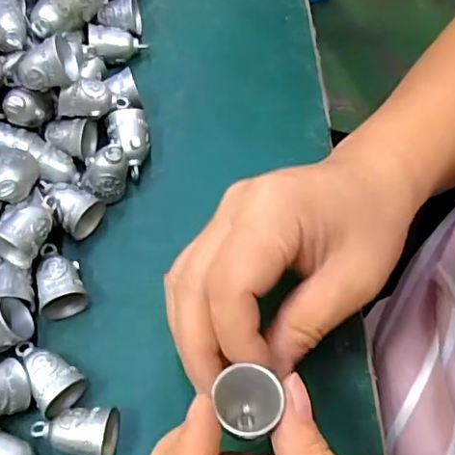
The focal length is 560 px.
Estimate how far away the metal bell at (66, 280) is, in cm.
28.5
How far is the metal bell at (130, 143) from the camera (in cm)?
31.8
